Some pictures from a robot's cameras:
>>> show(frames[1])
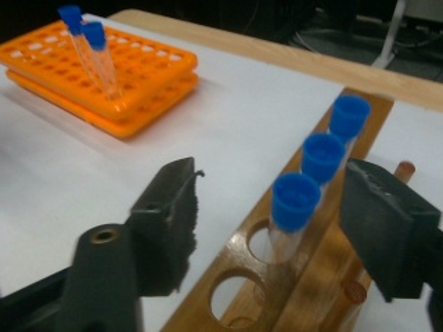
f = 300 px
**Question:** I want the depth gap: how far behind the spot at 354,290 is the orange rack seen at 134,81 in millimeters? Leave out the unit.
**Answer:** 188

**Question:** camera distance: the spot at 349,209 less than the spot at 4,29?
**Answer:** Yes

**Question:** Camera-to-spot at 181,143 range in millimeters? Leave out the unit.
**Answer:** 312

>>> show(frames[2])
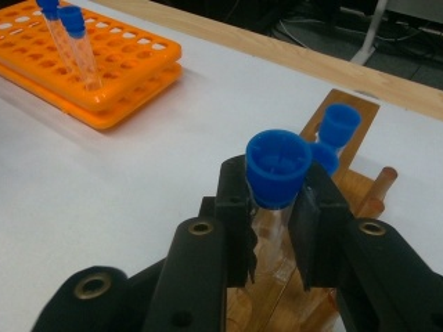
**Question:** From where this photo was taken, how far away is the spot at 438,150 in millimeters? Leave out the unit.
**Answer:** 284

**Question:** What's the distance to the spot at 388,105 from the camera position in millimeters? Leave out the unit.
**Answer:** 330

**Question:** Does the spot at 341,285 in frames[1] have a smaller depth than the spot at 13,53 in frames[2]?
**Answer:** Yes

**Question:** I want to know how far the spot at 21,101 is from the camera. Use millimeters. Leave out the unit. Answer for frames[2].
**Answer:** 346

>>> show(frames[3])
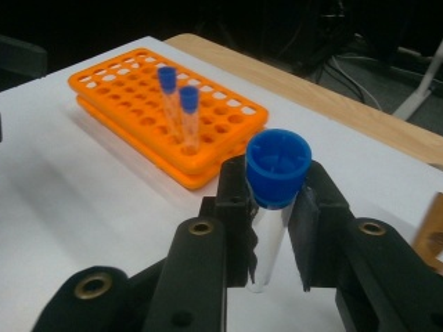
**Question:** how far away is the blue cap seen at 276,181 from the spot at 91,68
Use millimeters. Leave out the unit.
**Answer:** 407

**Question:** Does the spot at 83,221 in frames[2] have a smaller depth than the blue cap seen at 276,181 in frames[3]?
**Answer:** No

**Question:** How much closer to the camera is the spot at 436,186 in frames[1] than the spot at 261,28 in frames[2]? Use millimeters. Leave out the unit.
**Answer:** 1406

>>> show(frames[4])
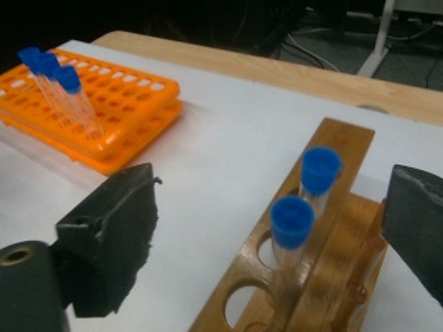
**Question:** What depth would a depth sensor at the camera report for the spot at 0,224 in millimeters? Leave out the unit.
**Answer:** 296

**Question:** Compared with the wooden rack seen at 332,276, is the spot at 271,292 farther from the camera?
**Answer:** No

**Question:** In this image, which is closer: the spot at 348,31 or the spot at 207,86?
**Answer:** spot at 207,86

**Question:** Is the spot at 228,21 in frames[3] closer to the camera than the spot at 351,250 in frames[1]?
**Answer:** No

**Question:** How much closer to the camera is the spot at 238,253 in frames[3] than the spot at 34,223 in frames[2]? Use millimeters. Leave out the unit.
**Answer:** 163

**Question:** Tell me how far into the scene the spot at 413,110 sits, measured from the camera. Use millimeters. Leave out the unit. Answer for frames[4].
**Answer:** 352

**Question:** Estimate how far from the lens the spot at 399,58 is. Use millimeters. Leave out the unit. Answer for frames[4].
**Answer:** 1509

